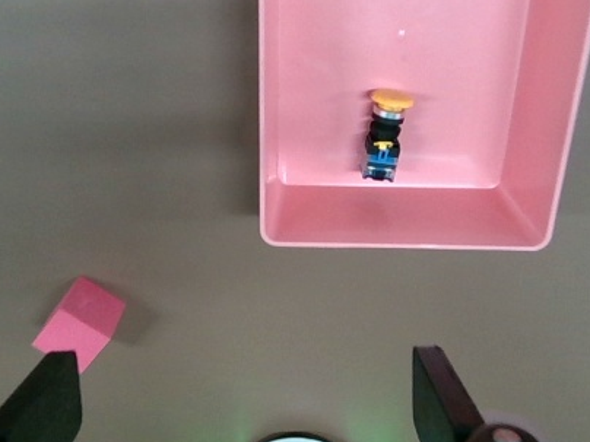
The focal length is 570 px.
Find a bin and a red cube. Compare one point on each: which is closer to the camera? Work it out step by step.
Bin: at (580, 18), depth: about 41.6 cm
Red cube: at (79, 326), depth: about 56.5 cm
Depths: 41.6 < 56.5
Answer: bin
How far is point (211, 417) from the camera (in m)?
0.681
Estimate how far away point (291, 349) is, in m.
0.639
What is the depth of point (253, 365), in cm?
64.9
